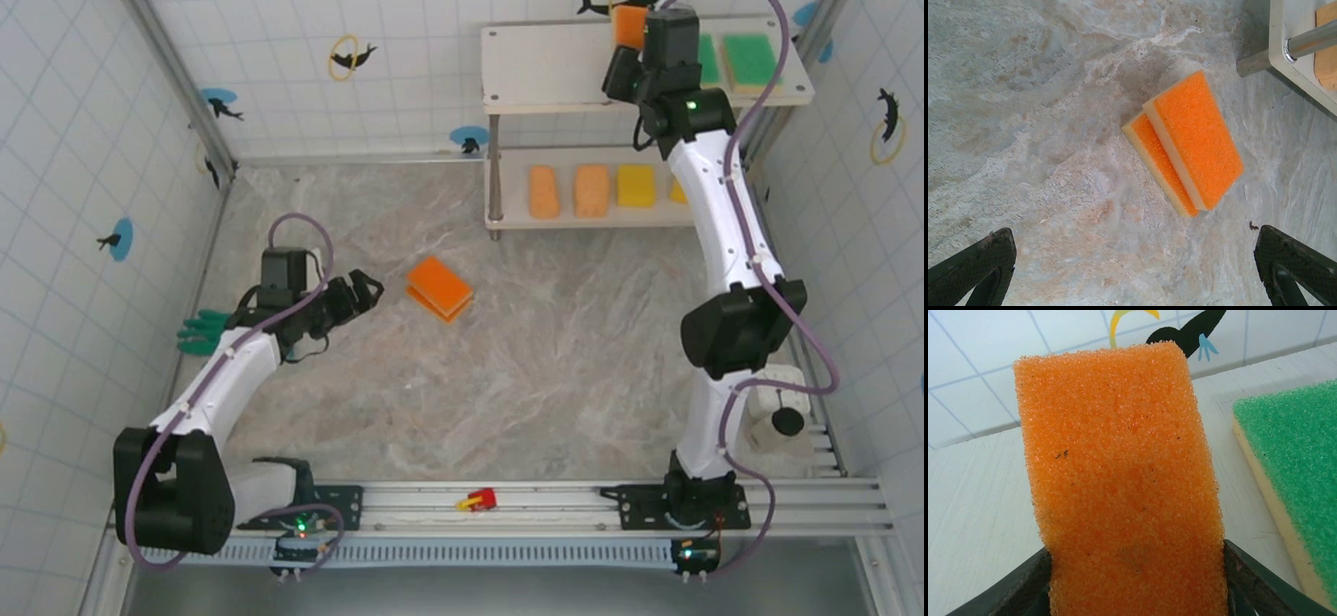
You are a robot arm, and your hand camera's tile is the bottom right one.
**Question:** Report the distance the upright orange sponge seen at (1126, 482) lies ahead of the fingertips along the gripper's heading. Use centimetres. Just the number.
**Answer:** 0.5

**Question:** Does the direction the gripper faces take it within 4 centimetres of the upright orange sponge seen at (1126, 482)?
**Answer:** yes

